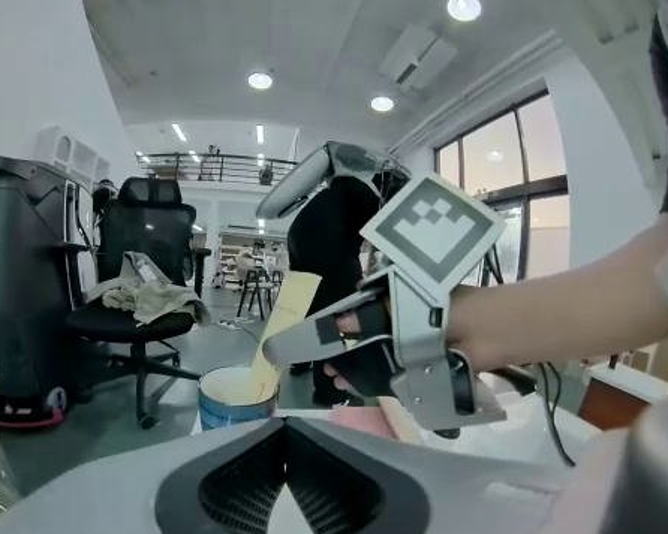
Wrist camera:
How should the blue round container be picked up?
Grip it gently by its sides and keep it upright so nothing inside falls out.
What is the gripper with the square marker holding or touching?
A thin, pale yellow strip
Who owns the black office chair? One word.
Unknown
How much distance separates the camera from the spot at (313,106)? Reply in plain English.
Relative to the camera, the spot at (313,106) sits at a depth of 564 cm.
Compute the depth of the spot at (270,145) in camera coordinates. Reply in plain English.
The depth at the spot at (270,145) is 673 cm.
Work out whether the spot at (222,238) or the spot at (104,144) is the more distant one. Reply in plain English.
Comparing how far the spot at (222,238) and the spot at (104,144) are from the camera, the farther is the spot at (222,238).
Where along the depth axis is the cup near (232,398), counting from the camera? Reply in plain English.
Measured from the camera, the cup near (232,398) is 15 cm away.
